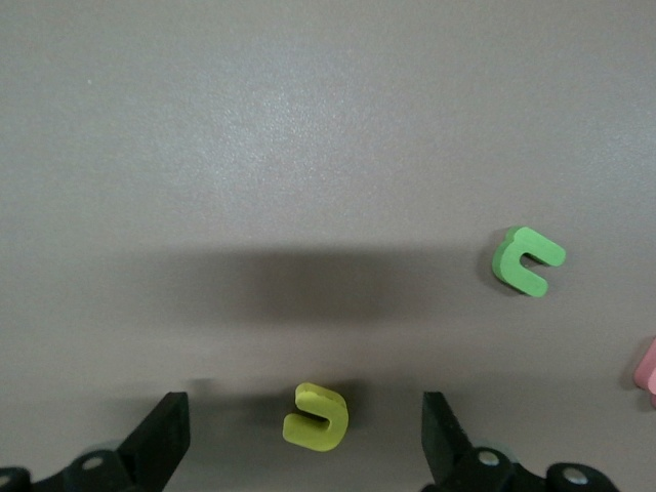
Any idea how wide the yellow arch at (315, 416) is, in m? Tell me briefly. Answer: The yellow arch at (315, 416) is approximately 0.023 meters in width.
